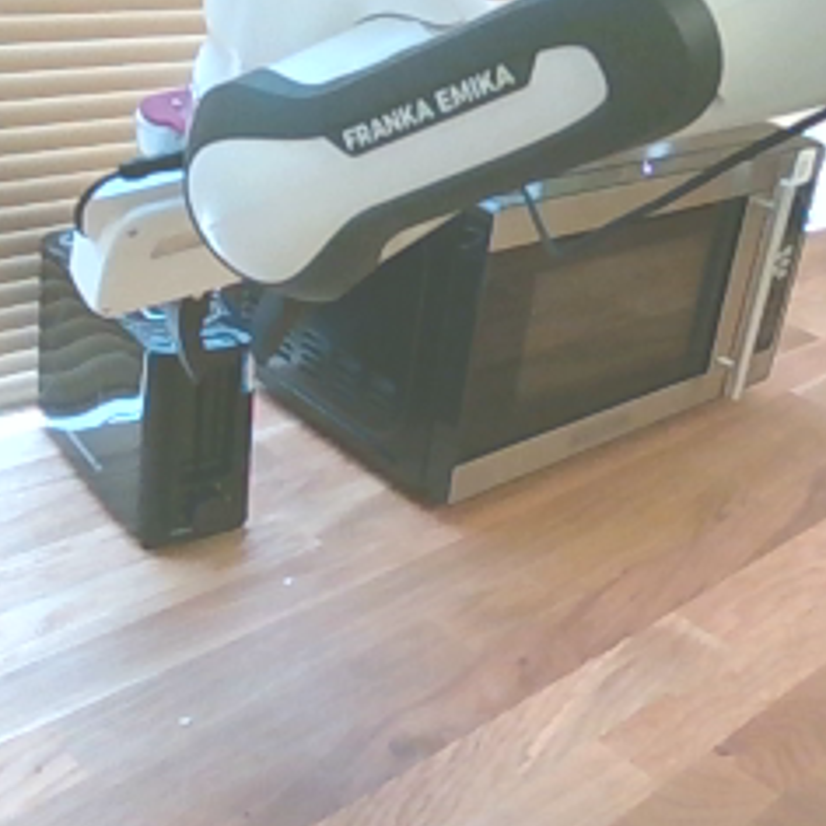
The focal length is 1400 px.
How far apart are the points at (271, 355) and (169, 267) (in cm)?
14.4
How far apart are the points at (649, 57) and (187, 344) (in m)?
0.43
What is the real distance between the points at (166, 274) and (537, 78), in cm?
32.9
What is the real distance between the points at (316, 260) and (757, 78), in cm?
19.4
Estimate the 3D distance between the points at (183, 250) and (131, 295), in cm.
3.7
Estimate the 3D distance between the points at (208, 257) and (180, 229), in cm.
3.3
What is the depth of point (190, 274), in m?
0.75
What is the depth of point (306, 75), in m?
0.57
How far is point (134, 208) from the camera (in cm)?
69.7
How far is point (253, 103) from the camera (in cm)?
55.0
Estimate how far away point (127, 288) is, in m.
0.73
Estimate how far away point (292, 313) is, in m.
0.85
